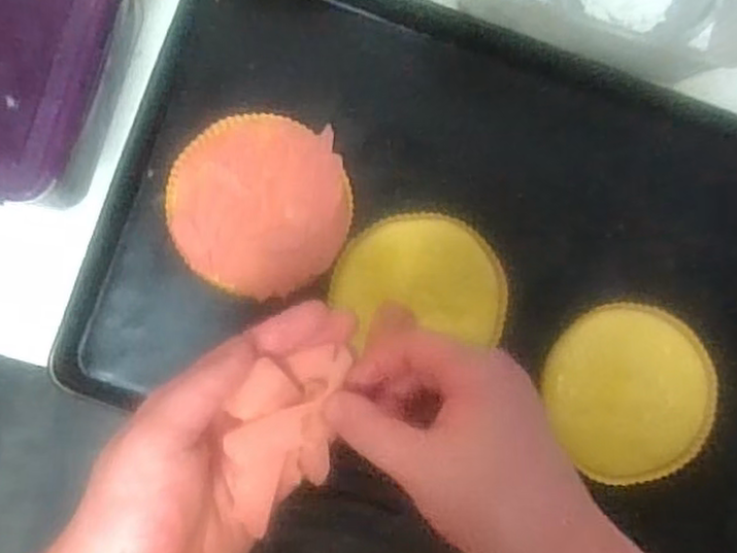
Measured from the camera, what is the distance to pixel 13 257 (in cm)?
66.1

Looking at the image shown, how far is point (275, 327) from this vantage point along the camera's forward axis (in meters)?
0.382

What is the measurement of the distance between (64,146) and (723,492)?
2.028 ft

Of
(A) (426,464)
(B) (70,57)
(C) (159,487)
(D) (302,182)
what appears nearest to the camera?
(C) (159,487)

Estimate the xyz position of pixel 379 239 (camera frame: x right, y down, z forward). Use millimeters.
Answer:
(9, -31, 613)

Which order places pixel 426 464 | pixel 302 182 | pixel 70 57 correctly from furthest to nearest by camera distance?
pixel 302 182
pixel 70 57
pixel 426 464

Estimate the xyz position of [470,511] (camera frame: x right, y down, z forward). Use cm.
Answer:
(4.7, 10.8, 33.7)

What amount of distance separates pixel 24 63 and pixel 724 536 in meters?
0.683

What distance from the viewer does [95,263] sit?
0.601 meters

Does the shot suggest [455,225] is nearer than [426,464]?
No

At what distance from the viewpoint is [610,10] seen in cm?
64.3

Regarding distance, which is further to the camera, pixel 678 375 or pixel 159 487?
pixel 678 375

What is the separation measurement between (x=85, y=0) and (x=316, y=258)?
255 mm

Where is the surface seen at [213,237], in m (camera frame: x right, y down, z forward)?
(-0.127, -0.032, 0.599)

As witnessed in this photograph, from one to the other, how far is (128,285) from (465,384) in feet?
1.177

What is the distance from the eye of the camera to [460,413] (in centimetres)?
35.3

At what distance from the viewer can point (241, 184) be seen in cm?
60.4

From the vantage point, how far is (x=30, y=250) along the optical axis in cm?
66.6

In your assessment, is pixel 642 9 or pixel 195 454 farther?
pixel 642 9

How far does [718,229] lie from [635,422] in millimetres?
199

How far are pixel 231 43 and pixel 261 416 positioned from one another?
0.393 m

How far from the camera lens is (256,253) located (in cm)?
60.0

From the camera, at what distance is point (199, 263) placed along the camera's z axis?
59.7 centimetres
